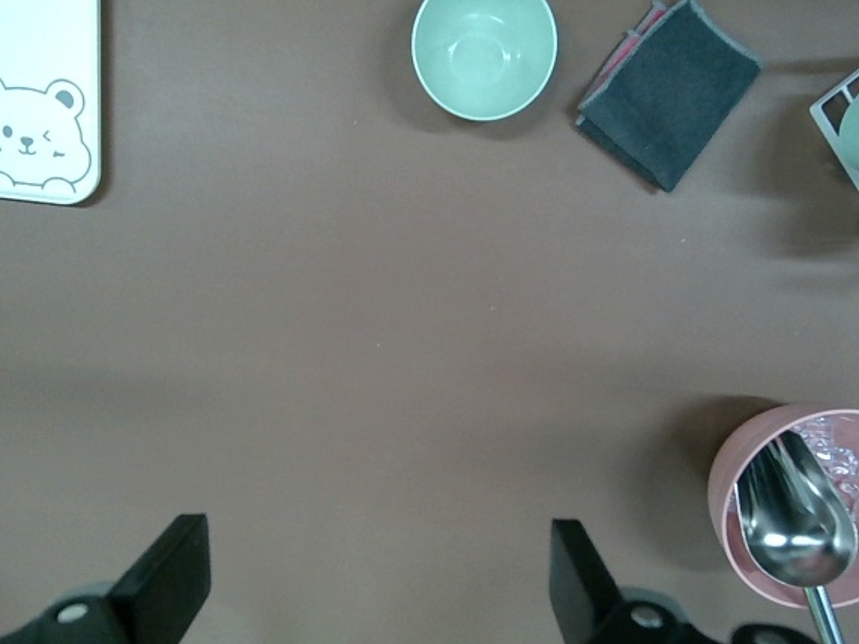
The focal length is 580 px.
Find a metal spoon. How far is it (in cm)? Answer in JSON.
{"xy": [801, 536], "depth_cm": 53.4}
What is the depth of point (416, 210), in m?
0.547
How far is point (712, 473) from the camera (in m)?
0.554
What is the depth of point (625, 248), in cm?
55.4
